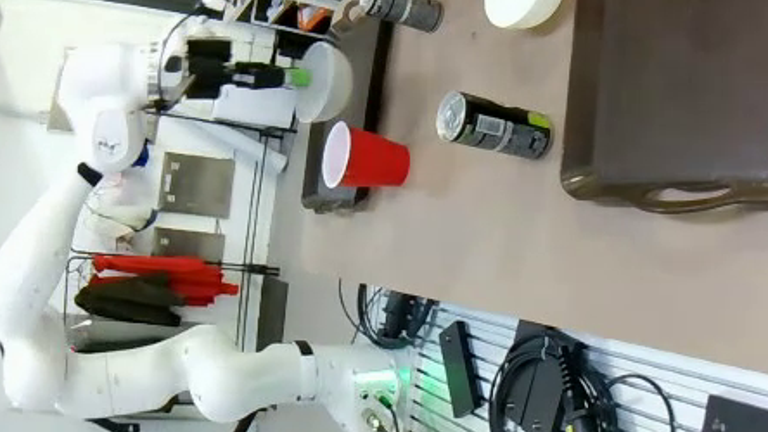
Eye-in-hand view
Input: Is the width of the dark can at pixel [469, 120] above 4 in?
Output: no
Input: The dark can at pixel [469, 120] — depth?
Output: Roughly 23.1 in from the viewpoint.
